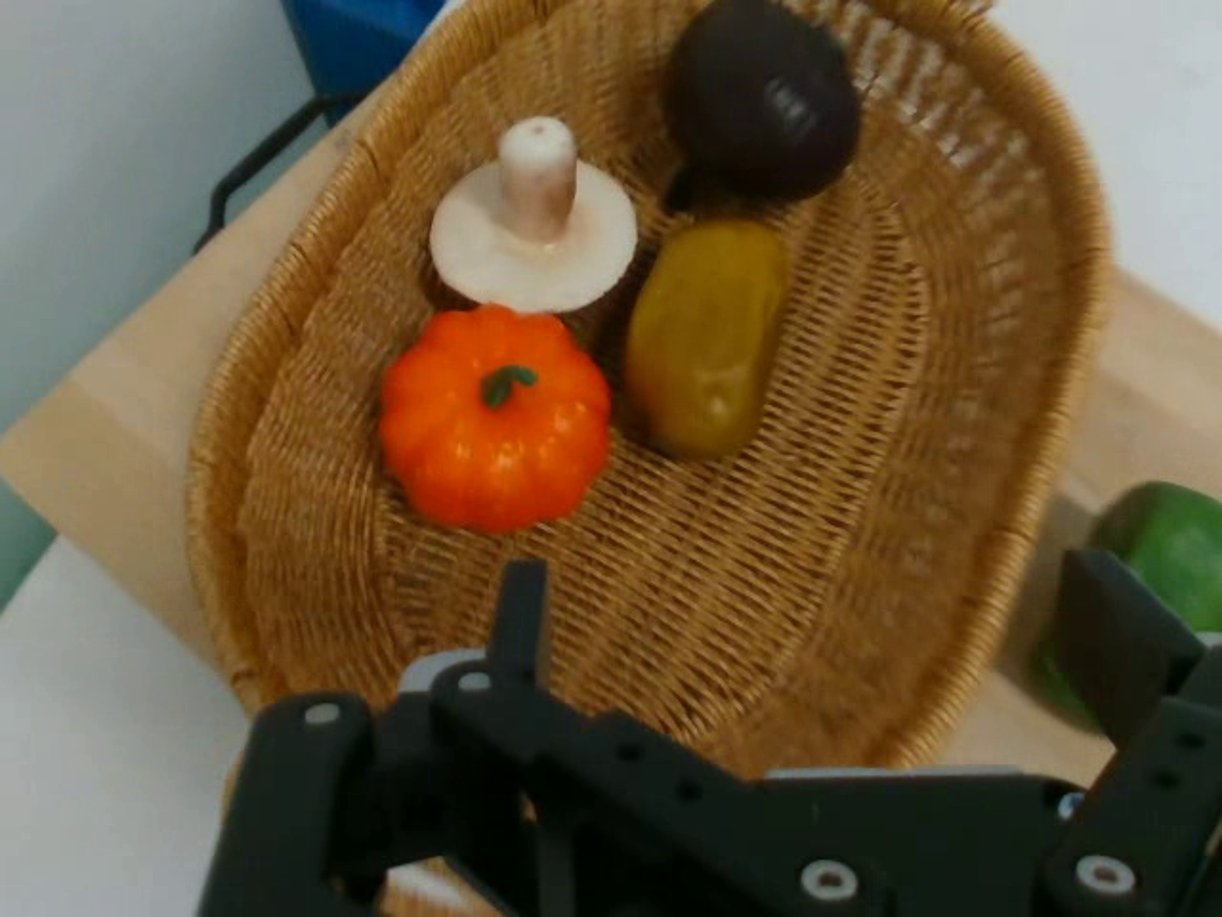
The brownish potato at [705, 339] is how far from the orange pumpkin at [493, 423]?
[A] 0.081 m
[B] 0.041 m
[C] 0.057 m
[D] 0.115 m
Answer: [A] 0.081 m
Please, the length of the brownish potato?
[A] 0.042 m
[B] 0.091 m
Answer: [B] 0.091 m
What's the z-distance of the green pepper from the camera?
[A] 0.380 m
[B] 0.727 m
Answer: [A] 0.380 m
Can you estimate how wide the brownish potato actually is?
[A] 0.104 m
[B] 0.014 m
[C] 0.054 m
[D] 0.028 m
Answer: [C] 0.054 m
depth from camera for the orange pumpkin
[A] 0.095 m
[B] 0.799 m
[C] 0.193 m
[D] 0.393 m
Answer: [D] 0.393 m
